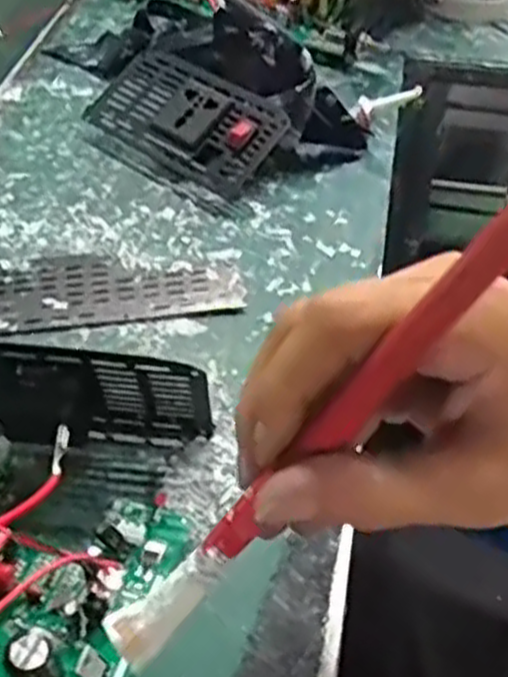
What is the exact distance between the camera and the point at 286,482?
0.196 meters

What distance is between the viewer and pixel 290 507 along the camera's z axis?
19.7 centimetres

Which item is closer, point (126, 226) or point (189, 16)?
point (126, 226)

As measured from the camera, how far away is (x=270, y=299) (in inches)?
17.08

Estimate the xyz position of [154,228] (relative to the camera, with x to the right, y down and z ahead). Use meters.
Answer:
(-0.059, -0.065, 0.472)

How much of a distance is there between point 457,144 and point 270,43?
239mm

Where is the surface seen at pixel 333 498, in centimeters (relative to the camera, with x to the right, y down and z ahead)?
(2.0, 4.0, 19.6)

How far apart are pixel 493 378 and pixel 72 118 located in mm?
429

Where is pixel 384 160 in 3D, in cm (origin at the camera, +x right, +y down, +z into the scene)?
(8.8, -12.0, 53.3)

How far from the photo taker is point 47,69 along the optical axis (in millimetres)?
596

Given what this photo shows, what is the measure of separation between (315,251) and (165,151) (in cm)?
12.3

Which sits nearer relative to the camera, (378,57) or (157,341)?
(157,341)

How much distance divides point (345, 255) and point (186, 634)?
0.242m

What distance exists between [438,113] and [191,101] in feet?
0.815

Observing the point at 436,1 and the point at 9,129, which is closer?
the point at 9,129

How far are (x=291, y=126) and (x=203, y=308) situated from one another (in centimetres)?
14.7

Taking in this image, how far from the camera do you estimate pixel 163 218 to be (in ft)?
1.571

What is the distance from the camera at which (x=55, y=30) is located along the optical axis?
2.108 ft

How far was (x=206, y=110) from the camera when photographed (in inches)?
19.80

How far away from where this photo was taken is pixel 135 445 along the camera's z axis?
0.364 meters

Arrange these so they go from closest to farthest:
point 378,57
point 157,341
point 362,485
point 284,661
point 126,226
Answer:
point 362,485, point 284,661, point 157,341, point 126,226, point 378,57

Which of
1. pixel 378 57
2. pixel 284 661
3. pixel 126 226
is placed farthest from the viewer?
pixel 378 57

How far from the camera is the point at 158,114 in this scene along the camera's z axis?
1.681ft
